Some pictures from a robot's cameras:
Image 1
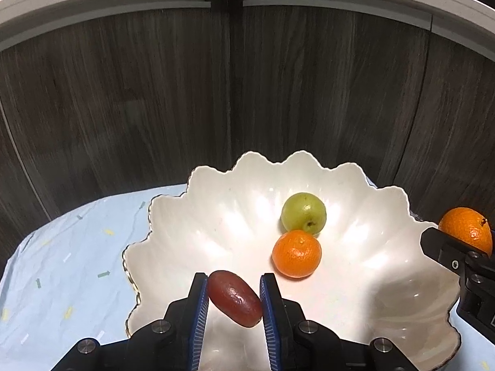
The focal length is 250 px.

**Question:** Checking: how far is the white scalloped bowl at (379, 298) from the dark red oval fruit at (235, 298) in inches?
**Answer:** Straight-line distance, the white scalloped bowl at (379, 298) to the dark red oval fruit at (235, 298): 6.9 inches.

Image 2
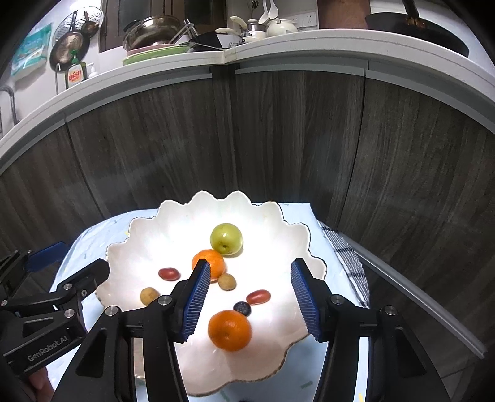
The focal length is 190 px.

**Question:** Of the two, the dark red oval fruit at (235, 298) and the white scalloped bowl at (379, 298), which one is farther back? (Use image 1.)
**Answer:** Depth comparison of the dark red oval fruit at (235, 298) and the white scalloped bowl at (379, 298): the farther is the white scalloped bowl.

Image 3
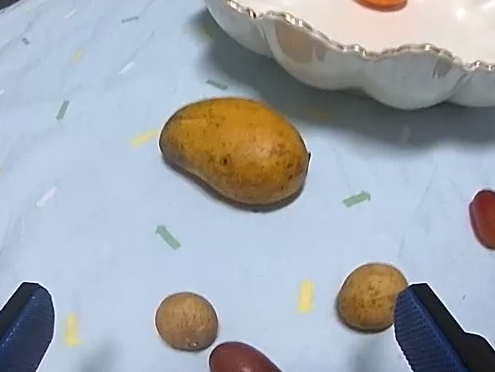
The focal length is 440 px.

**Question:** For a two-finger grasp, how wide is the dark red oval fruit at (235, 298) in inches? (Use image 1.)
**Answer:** The real width of the dark red oval fruit at (235, 298) is roughly 0.7 inches.

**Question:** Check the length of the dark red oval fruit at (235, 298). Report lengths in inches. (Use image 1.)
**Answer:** The physical length of the dark red oval fruit at (235, 298) comes to roughly 1.2 inches.

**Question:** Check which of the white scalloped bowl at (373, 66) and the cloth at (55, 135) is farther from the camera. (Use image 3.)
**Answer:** Out of the white scalloped bowl at (373, 66) and the cloth at (55, 135), the one further from the camera is the cloth.

